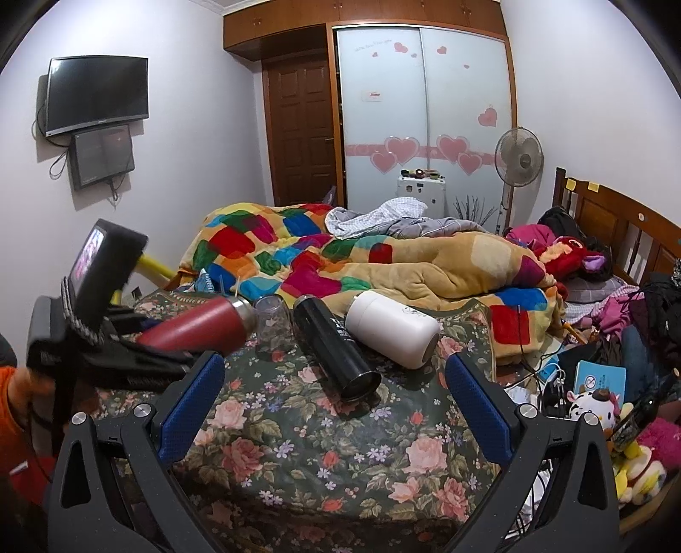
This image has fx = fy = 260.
Q1. Estimate depth: the cloth at (324, 460).
A1. 0.27 m

